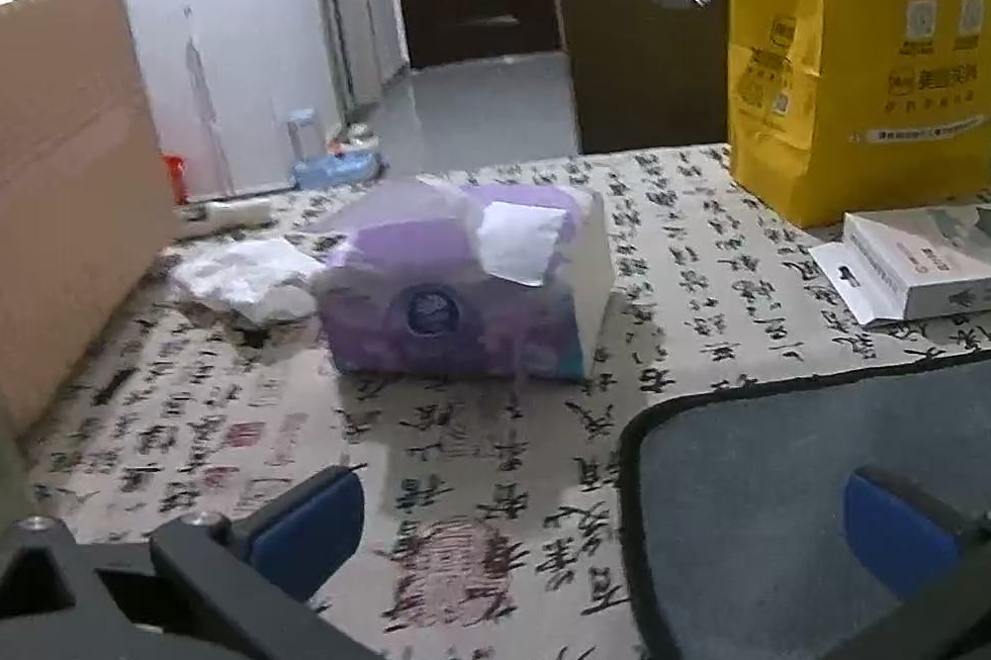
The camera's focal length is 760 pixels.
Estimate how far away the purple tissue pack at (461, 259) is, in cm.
36.2
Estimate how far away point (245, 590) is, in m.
0.07
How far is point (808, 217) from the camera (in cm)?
47.9
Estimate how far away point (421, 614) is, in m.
0.24
